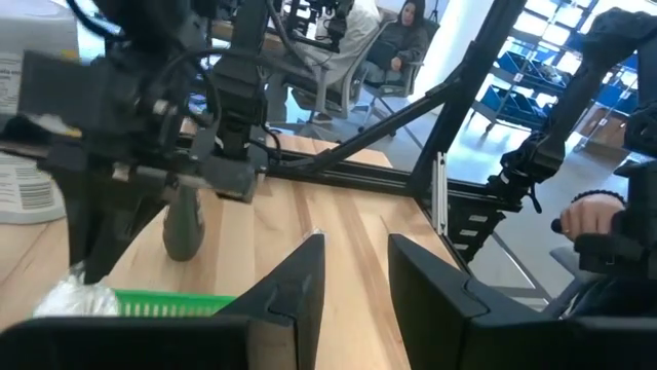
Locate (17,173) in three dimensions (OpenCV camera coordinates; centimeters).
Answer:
(-31.1, -1.5, 32.7)

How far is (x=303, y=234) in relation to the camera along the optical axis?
48.3 cm

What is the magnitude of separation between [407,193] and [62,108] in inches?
22.86

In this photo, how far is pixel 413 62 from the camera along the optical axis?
3.034m

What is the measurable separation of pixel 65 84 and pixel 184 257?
251 mm

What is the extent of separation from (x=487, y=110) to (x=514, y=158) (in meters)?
3.946

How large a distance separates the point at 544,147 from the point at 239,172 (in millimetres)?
671

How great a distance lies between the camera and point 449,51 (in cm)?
341.9

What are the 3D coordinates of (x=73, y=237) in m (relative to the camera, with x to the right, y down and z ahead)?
(-0.167, 0.032, 0.214)

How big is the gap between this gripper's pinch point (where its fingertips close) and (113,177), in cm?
18.0

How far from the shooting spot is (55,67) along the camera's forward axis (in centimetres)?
16.2

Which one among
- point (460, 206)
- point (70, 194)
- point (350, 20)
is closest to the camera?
point (70, 194)

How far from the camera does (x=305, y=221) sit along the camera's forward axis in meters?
0.509

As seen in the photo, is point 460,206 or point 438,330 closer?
point 438,330

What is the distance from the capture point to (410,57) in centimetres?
300.0

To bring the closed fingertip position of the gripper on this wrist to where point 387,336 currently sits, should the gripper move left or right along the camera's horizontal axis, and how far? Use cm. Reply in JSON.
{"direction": "right", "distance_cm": 5.5}

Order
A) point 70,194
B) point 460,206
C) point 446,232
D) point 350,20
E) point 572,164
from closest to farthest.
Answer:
1. point 70,194
2. point 446,232
3. point 460,206
4. point 350,20
5. point 572,164

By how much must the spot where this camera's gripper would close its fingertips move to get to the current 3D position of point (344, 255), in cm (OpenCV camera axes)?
(0.9, 7.6, 36.1)

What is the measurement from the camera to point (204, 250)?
15.91 inches

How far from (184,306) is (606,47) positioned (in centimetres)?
74.3

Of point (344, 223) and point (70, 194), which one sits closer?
point (70, 194)

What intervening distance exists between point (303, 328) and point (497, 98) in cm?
466.9

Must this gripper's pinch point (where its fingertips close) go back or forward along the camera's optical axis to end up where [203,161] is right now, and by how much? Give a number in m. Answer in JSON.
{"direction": "forward", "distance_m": 0.114}

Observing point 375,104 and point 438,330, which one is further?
point 375,104

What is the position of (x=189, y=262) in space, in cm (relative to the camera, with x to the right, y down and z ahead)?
(-16.3, 8.6, 38.3)

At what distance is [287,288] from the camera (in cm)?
6.8

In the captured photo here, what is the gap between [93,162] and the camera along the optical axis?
0.205m
